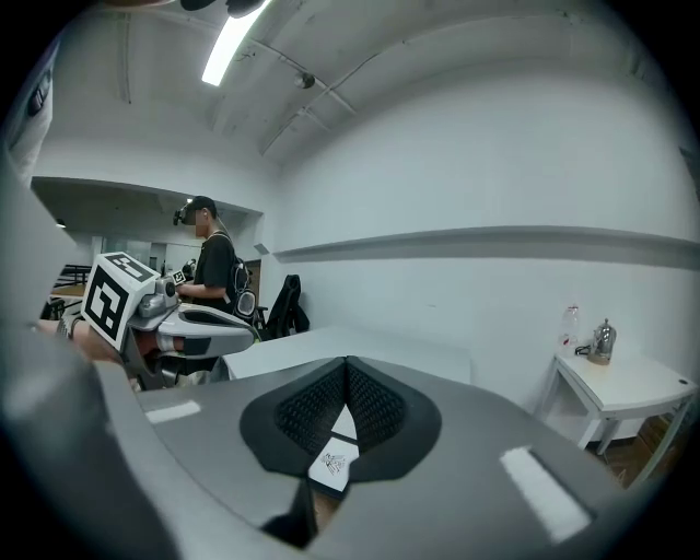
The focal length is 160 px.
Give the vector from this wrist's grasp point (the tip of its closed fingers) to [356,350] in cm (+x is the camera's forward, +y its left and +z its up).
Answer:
(75.5, -3.3, -34.6)

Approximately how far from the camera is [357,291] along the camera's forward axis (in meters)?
1.49

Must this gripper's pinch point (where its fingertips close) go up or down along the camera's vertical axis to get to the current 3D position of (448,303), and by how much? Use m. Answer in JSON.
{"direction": "down", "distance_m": 0.117}

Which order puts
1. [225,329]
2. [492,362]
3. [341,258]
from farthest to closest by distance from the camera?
[341,258], [492,362], [225,329]

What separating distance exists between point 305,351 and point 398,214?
104.5 cm

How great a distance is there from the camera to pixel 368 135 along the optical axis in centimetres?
129.3

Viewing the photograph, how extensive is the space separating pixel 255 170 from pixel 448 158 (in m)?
2.70

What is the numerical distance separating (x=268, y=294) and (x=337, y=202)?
180.5 centimetres

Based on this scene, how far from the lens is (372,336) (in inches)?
43.25

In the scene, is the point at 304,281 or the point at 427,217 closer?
the point at 427,217

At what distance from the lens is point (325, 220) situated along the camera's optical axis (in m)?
1.60

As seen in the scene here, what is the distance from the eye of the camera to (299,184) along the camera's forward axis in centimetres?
201.2

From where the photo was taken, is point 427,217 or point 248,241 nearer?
point 427,217

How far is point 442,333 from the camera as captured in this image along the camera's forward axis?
99.9 centimetres

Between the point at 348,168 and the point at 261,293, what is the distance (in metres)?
2.24

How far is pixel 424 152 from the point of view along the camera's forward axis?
95.8 centimetres

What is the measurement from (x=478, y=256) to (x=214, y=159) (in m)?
3.28

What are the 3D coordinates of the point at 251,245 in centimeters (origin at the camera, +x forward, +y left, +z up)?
(333.1, 223.7, 72.2)

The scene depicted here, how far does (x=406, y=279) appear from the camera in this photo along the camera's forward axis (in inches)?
47.13

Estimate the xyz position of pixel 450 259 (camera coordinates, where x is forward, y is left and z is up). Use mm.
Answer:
(998, -656, 120)

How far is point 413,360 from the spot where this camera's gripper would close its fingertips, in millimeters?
807

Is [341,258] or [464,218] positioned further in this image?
[341,258]

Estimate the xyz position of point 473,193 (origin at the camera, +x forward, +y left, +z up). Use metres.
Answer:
(0.777, -0.714, 0.497)

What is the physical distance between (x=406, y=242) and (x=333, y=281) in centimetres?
84.1

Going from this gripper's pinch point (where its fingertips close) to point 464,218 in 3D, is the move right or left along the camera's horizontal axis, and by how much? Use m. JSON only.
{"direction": "right", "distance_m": 0.660}

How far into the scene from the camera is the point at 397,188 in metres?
1.10

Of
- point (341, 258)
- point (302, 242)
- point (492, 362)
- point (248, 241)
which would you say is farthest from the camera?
point (248, 241)
